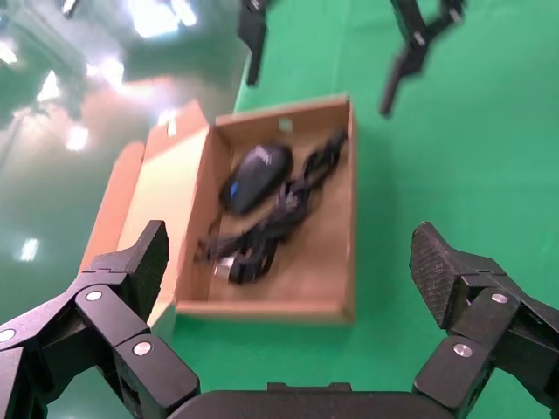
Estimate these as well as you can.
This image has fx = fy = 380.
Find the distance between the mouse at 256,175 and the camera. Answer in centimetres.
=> About 44.4 cm
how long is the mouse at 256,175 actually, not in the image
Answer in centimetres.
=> About 10.5 cm
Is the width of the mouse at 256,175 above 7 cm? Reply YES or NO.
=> NO
